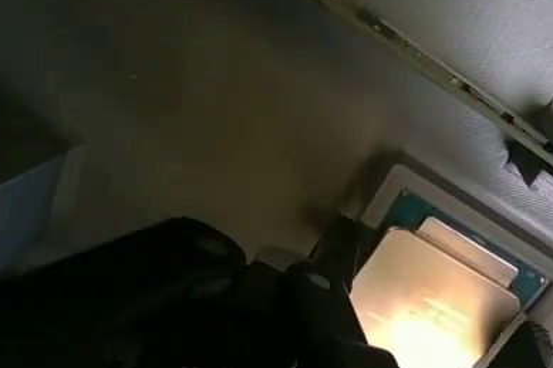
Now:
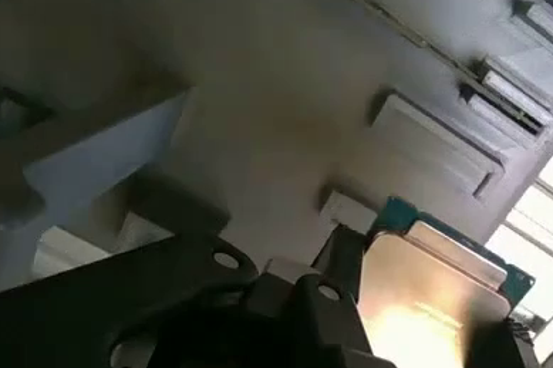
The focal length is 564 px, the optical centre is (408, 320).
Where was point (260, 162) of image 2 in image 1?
hidden
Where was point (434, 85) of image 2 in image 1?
[466, 146]
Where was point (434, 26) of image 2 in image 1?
[468, 49]
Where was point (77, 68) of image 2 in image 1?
out of view
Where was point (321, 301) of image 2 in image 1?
on the gripper
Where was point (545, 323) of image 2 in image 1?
out of view
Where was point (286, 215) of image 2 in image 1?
hidden
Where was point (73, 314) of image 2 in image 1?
on the gripper
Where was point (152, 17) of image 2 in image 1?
out of view
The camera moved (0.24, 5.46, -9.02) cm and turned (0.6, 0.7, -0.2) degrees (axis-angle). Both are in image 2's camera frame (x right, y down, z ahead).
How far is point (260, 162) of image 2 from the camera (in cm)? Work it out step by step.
Match in image 1: hidden, so can't triangulate
Depth: about 24.8 cm
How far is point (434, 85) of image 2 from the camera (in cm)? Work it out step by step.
Match in image 1: (466, 146)
Lens distortion: small
With the camera's turn undone = (466, 146) rotated by (-0.6, -0.7, 0.2) degrees = (459, 153)
Disparity in y = 153 - 85 = 68 px
Pixels from centre = 153 - 320 = -167 px
Depth = (focal length * move down - pixels from centre * move ahead) / disparity = (564 * 5.46 - (-167) * (-9.02)) / 68 = (3079.44 - 1506.34) / 68 = 1573.1 / 68 = 23.1 cm
